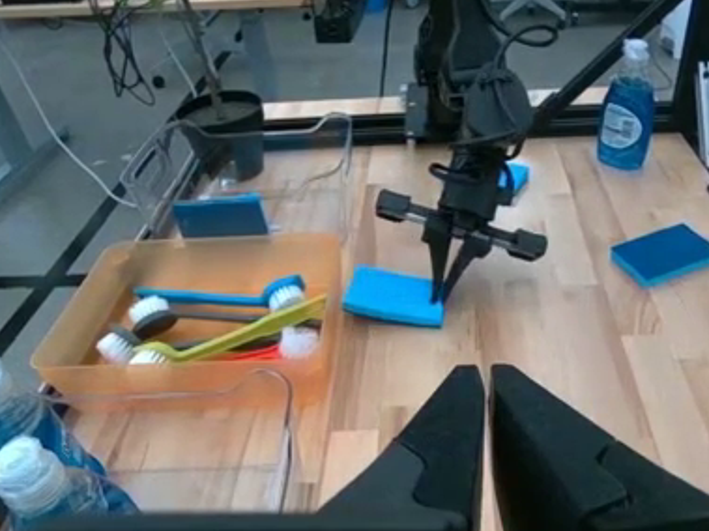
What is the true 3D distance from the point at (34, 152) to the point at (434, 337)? Roughly 288.8 centimetres in a straight line.
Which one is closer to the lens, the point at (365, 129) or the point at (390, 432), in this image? Closer: the point at (390, 432)
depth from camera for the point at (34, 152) The depth is 298.4 centimetres.
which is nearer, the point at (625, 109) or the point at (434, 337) Looks like the point at (434, 337).
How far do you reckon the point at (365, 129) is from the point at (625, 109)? ~39.6 centimetres
